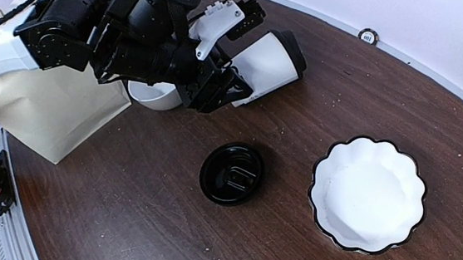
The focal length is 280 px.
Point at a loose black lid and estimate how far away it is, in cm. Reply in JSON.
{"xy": [231, 173], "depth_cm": 38.2}
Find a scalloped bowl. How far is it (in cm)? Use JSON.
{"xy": [367, 193], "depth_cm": 33.0}
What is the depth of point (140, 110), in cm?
48.2
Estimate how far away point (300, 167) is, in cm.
37.4
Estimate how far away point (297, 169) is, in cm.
37.3
